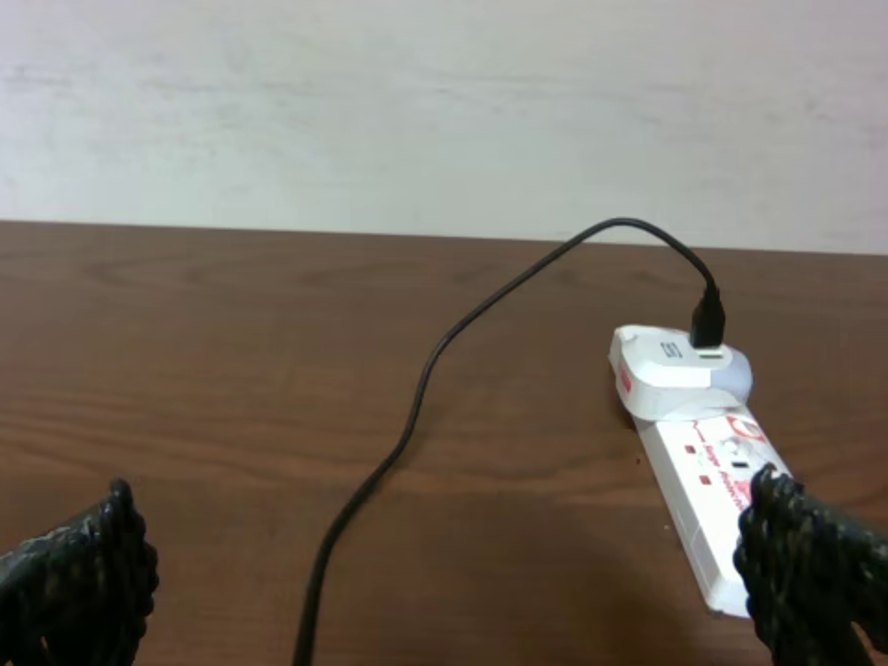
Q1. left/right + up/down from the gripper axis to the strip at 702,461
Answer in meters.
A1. Right by 0.136 m, down by 0.116 m.

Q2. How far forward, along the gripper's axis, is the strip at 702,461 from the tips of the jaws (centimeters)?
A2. Approximately 17.8 cm.

